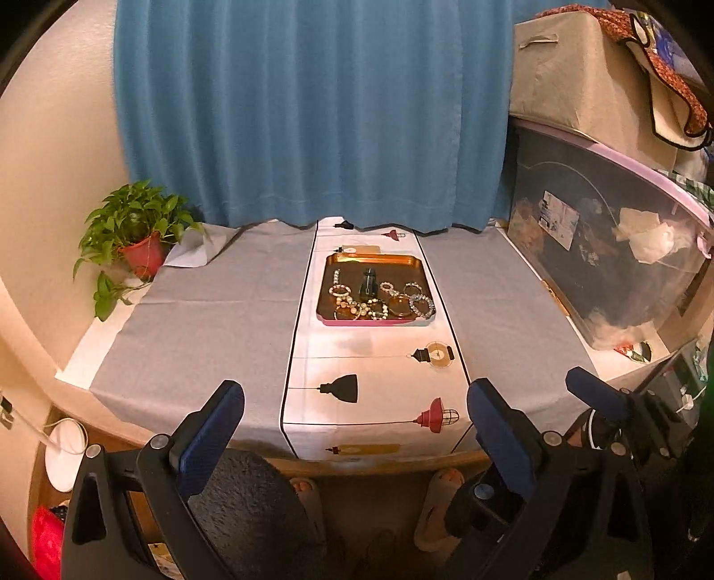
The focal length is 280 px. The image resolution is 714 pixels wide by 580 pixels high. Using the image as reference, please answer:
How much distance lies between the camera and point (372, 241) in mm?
826

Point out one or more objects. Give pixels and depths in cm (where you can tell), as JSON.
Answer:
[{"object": "large clear storage bin", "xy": [598, 241]}, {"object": "table", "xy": [214, 303], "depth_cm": 61.2}, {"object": "orange tray", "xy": [375, 258], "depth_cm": 73.9}, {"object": "potted plant", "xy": [138, 236], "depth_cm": 60.5}, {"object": "amber bangle", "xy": [400, 305]}, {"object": "lamp-print runner", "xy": [375, 392], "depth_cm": 44.1}]

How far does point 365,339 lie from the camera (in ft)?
1.738

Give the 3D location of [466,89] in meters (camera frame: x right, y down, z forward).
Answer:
(0.318, -0.611, 0.560)

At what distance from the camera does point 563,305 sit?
579mm

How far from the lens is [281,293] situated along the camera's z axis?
2.086ft

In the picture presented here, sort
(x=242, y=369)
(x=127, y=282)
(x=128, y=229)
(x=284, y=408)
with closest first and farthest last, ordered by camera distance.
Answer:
(x=284, y=408)
(x=242, y=369)
(x=128, y=229)
(x=127, y=282)

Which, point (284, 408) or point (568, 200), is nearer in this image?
point (284, 408)

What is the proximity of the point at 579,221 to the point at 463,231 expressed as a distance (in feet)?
1.458

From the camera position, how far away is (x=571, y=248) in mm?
524

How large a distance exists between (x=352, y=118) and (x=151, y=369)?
2.613ft

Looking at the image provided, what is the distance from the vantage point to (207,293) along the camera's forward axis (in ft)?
2.097

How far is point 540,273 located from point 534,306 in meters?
0.165

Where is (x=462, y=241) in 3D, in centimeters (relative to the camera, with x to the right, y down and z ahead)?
(35.0, -20.0, 83.4)

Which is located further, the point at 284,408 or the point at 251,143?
the point at 251,143

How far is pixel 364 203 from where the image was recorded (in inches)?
30.93

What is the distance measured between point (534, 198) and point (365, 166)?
1.710ft

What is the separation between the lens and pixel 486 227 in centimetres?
91.4
